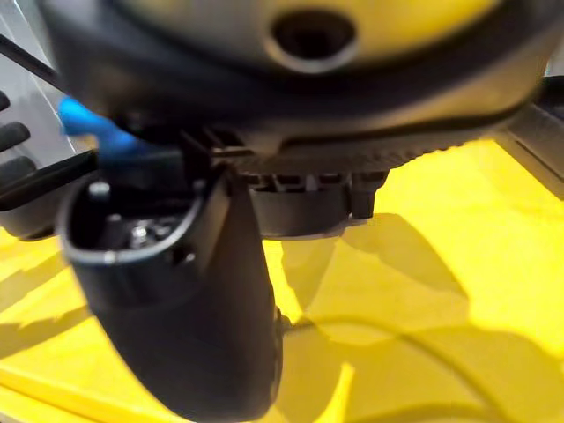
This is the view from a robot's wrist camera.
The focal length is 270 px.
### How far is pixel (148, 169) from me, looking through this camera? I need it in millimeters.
55 millimetres

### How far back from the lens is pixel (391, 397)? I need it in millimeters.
118 millimetres

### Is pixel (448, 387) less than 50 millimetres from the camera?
no

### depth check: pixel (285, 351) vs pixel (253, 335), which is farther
pixel (285, 351)

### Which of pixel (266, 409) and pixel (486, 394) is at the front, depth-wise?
pixel (266, 409)

